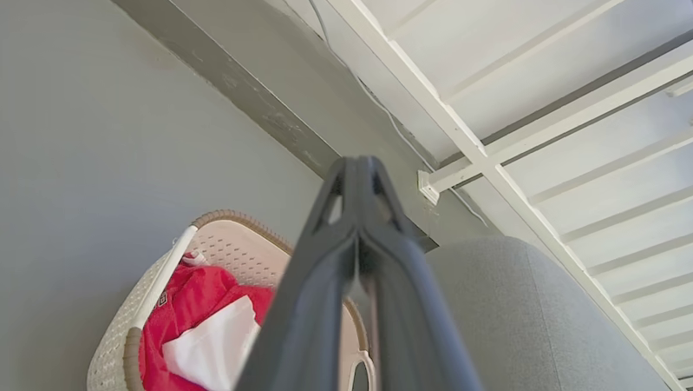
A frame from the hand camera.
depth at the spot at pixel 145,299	37 centimeters
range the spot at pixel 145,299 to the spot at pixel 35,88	34 centimeters
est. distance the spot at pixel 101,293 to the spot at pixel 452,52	94 centimeters
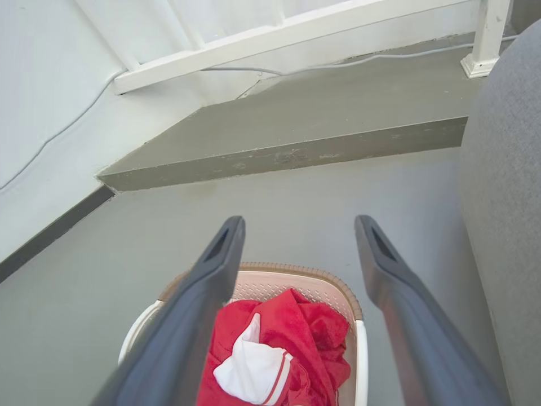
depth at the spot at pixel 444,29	64 centimeters
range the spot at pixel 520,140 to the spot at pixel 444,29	62 centimeters
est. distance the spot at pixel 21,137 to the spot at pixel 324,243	77 centimeters
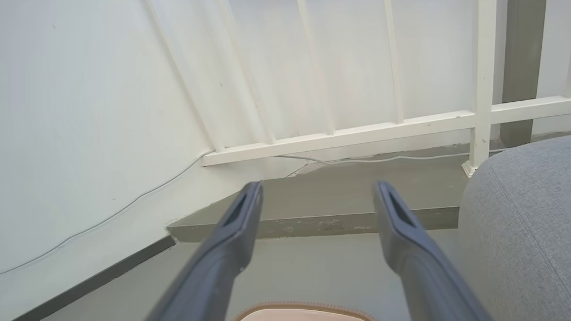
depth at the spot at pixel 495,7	56 centimeters
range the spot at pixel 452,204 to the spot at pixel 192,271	75 centimeters
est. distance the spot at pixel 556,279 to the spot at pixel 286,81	92 centimeters
